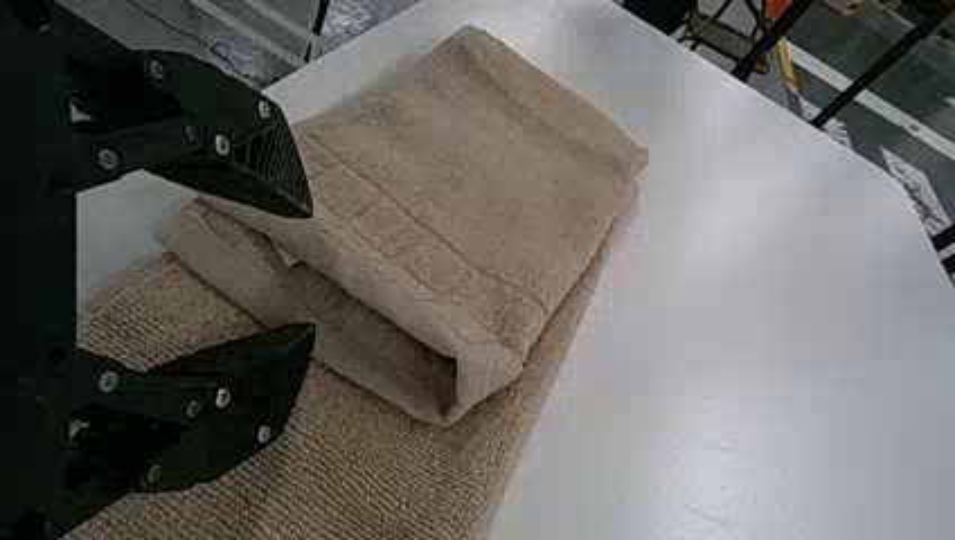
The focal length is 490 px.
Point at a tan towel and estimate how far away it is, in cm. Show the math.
Location: (471, 172)
Edges: (297, 123), (558, 305)
Apparent size = sqrt((558 - 297)**2 + (305 - 123)**2) = 318 px
Actual size ~ 17.5 cm
Distance from the camera = focal length * actual size / apparent size = 490 * 17.5 / 318 = 27.0 cm
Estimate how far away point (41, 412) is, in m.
0.093
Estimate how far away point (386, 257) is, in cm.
23.4
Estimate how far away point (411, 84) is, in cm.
33.1
